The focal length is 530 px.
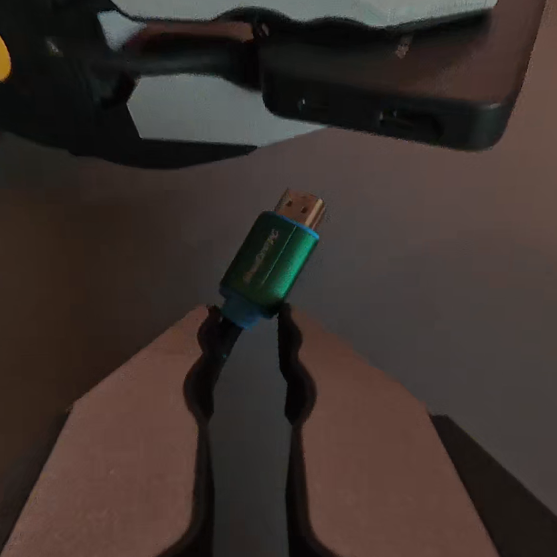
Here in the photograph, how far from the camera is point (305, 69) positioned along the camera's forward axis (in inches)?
5.34

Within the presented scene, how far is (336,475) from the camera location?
7.9 centimetres

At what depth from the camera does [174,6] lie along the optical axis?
14.7cm

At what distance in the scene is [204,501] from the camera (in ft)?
0.240

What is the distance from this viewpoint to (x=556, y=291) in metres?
0.183

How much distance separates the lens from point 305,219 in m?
0.154

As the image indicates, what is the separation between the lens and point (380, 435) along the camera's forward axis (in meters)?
0.088
